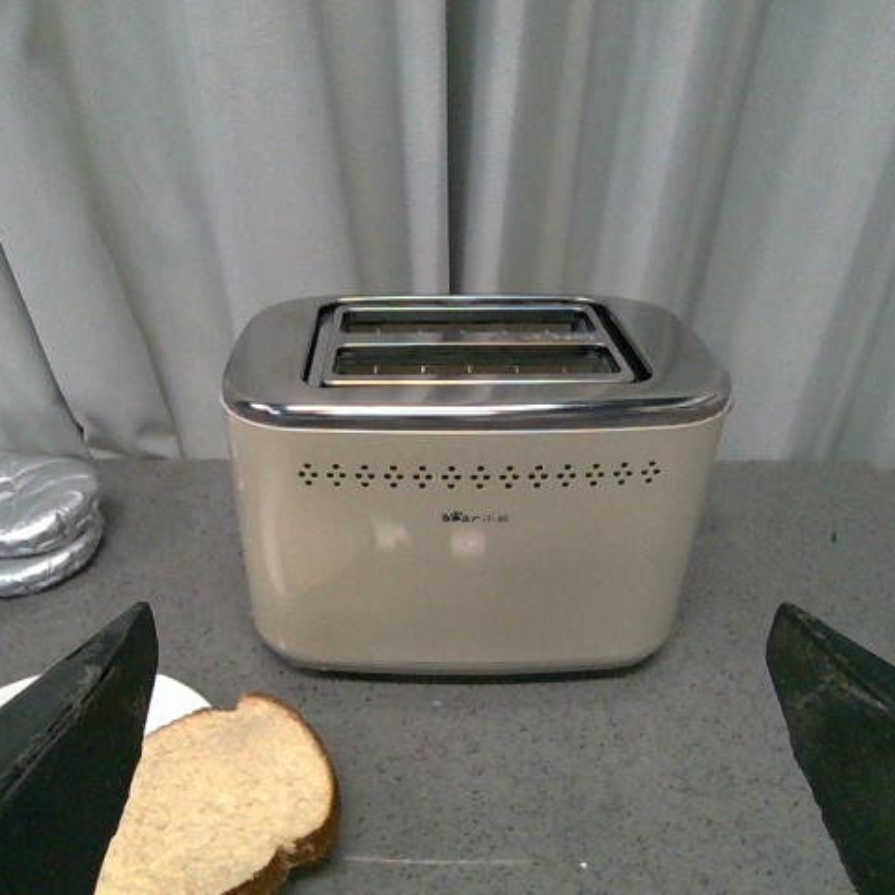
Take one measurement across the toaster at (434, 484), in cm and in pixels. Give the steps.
Real size ≈ 22.9 cm
Edges: (235, 484), (705, 484)
Size in pixels = 705 − 235 = 470 px
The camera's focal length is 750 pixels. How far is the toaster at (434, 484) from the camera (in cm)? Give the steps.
Depth = focal length × real size / size in pixels = 750 × 22.9 / 470 = 36.5 cm
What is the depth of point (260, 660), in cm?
44.5
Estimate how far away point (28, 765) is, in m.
0.07
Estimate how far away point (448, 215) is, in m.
0.55
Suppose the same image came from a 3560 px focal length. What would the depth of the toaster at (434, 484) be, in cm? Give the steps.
Depth = focal length × real size / size in pixels = 3560 × 22.9 / 470 = 173.5 cm
